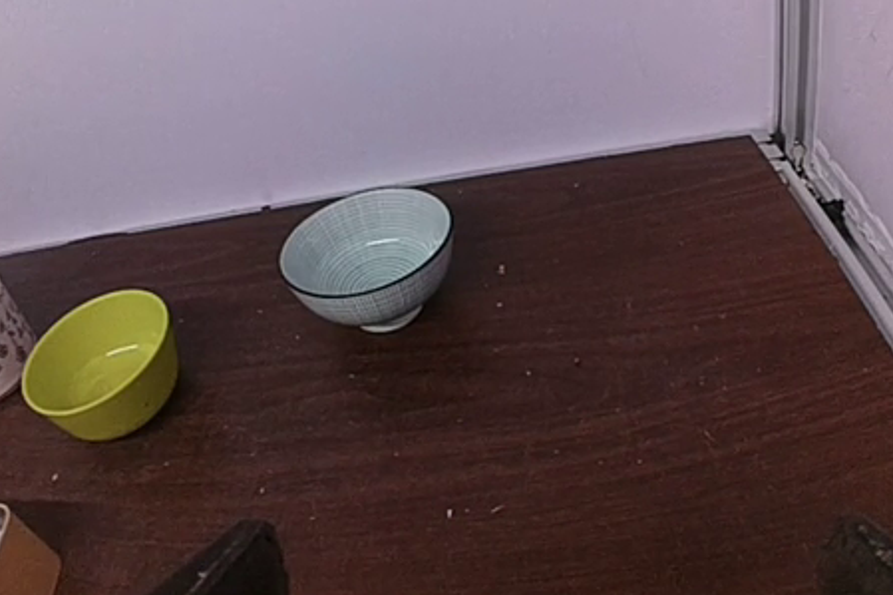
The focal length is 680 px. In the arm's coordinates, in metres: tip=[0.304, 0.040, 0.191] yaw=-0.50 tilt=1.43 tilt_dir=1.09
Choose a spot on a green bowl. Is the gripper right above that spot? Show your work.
Green bowl: at (100, 375)
Going straight down, the gripper lands: below the picture
Gap right in the picture ≈ -0.334 m
Gap up in the picture ≈ 0.219 m
Picture right, in the arm's axes = (cos(yaw), sin(yaw)) = (cos(-0.50), sin(-0.50)) = (0.878, -0.479)
Picture up, in the arm's axes = (-sin(yaw), cos(yaw)) = (0.479, 0.878)
Move = gap right × picture right + gap up × picture up = -0.334 × (0.878, -0.479) + 0.219 × (0.479, 0.878) = (-0.188, 0.352) m
Target = tip + move = (0.304, 0.040) + (-0.188, 0.352) = (0.116, 0.392) m
Distance to move = √((-0.188)² + 0.352²) = 0.399 m
Lined up (within 0.02 m)? 0.399 ≥ 0.02, so no
